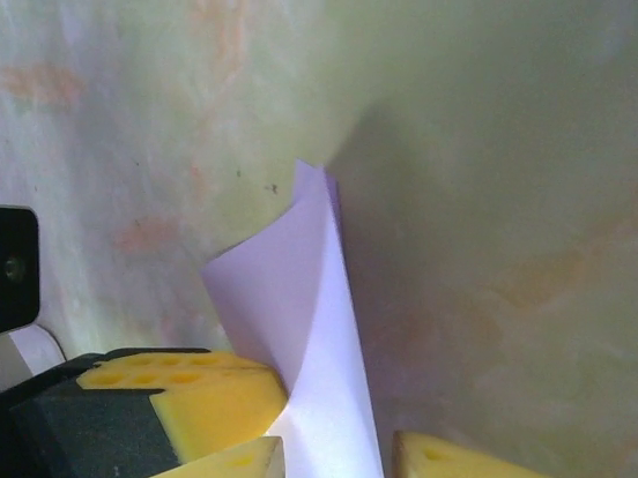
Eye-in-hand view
Input: find the forward offset of the paper at x=277, y=288 from the fingertips along the gripper's pointing direction
I need it in centimeters. Digits only.
Output: 5.2
Input: What left-right shift would put the TCP in line with the paper at x=277, y=288? I need it in centimeters. Digits only. Positive means right.
Output: -1.7
